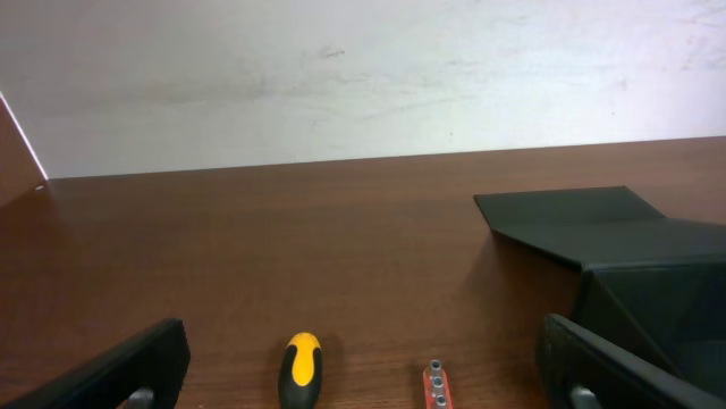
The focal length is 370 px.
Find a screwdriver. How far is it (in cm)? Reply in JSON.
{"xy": [301, 373], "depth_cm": 24.5}
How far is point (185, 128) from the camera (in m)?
0.58
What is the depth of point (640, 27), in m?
0.54
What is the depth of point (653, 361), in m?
0.19
